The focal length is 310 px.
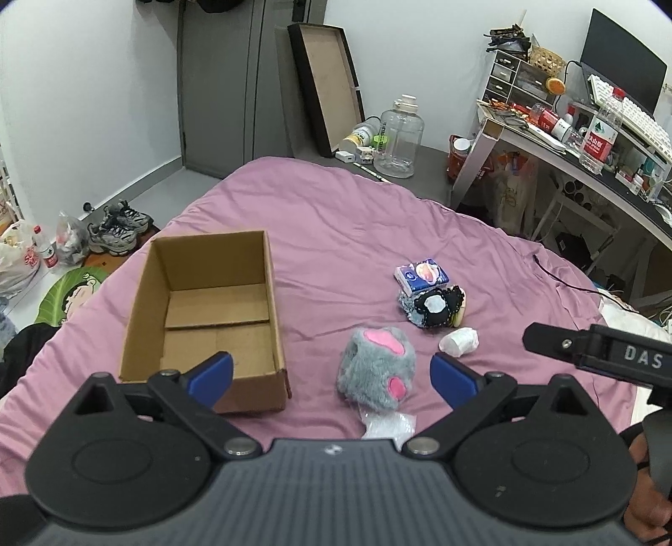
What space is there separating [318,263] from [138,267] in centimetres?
29.7

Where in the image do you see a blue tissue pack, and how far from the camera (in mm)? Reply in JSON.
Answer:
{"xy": [421, 277], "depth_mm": 468}

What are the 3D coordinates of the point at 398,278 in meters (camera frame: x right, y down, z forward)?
(0.102, -0.002, 0.480)

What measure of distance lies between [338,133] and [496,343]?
0.782m

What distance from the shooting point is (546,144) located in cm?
51.5

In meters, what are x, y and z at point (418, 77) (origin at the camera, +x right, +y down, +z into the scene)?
(0.301, -0.714, 0.905)

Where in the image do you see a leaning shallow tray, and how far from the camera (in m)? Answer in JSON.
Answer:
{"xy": [326, 80], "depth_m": 0.832}

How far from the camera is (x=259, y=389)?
26.3cm

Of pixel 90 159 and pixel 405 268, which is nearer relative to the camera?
pixel 405 268

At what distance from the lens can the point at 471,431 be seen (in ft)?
0.208

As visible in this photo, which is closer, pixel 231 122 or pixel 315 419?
pixel 315 419

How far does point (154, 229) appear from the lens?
3.852ft

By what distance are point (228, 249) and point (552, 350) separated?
36.4cm

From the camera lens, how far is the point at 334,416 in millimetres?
318

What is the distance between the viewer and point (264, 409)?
300 millimetres

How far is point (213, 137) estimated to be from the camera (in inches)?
55.66

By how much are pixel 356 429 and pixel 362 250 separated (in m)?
0.304

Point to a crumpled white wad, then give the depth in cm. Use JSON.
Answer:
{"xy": [459, 341], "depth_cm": 35.7}

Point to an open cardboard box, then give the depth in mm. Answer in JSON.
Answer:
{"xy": [202, 311], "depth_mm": 394}

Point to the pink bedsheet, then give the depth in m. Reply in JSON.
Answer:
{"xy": [345, 219], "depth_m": 0.581}

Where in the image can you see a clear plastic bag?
(389,426)

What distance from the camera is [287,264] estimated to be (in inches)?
19.09

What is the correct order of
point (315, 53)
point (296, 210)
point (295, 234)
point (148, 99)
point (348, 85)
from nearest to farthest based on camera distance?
point (295, 234)
point (296, 210)
point (315, 53)
point (348, 85)
point (148, 99)
